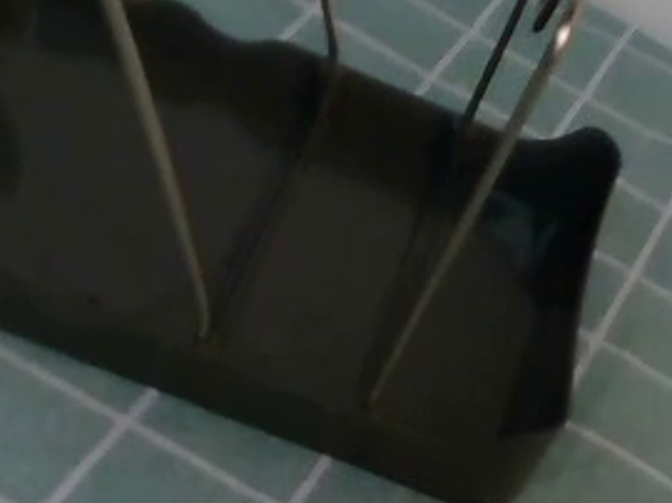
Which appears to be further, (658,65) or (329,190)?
(658,65)

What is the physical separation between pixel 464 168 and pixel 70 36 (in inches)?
5.07

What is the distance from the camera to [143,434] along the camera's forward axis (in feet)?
1.29

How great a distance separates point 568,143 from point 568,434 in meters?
0.11

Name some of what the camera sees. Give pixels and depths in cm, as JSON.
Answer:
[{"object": "rack", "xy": [212, 247], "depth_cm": 44.8}]

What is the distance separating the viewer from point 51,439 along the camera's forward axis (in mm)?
386

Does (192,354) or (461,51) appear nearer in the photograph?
(192,354)

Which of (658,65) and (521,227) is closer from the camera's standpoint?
(521,227)

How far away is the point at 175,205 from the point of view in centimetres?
42.6

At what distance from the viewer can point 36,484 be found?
1.230 feet

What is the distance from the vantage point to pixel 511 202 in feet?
1.62

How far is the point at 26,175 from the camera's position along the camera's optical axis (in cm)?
44.7

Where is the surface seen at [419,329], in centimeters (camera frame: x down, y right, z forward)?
(2.3, 2.4, 44.7)

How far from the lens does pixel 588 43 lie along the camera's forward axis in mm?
581

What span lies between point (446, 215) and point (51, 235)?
12.5 cm

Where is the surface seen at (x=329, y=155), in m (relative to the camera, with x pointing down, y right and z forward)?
(-0.030, -0.002, 0.490)

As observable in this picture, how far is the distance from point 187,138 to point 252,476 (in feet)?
0.42

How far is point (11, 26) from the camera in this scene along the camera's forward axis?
1.591 feet
